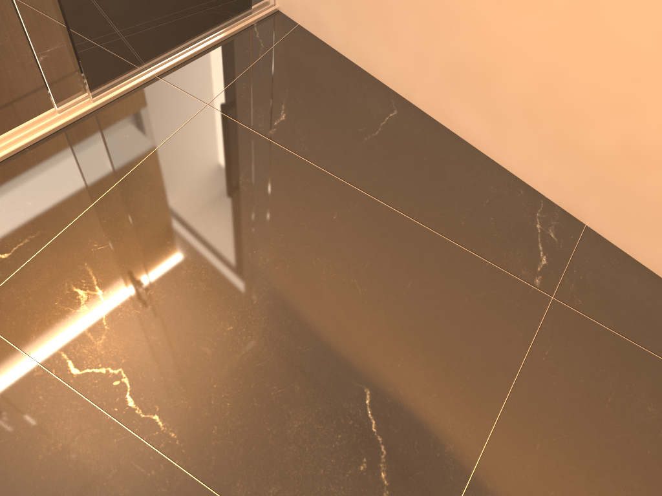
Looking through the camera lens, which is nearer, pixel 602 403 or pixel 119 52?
pixel 602 403

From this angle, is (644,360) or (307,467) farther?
(644,360)

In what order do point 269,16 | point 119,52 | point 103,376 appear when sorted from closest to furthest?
point 103,376 < point 119,52 < point 269,16

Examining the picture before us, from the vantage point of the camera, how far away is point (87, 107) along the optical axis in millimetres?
1943

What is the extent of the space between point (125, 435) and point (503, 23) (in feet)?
5.07

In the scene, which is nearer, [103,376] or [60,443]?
[60,443]

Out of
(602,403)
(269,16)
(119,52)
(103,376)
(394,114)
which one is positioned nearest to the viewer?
(103,376)

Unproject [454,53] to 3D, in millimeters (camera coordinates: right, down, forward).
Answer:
(408, -640, 1888)

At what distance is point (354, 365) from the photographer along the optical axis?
5.16 feet

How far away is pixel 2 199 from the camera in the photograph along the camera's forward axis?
5.70ft

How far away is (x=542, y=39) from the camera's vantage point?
165 cm

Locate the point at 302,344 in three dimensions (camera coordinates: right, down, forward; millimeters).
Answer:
(-78, 268, 1590)

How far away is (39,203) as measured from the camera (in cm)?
174

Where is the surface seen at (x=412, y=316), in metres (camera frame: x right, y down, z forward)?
(0.24, 0.20, 1.68)

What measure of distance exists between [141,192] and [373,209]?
74 centimetres

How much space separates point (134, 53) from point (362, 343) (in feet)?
4.10

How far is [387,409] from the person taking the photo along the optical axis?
152 centimetres

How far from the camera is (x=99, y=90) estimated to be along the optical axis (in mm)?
1942

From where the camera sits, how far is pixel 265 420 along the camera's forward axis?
4.82 ft

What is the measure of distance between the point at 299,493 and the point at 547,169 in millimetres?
1280

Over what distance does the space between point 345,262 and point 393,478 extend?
0.63 meters

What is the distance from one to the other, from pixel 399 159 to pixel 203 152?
0.67 m

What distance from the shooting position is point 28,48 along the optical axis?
2.09 meters
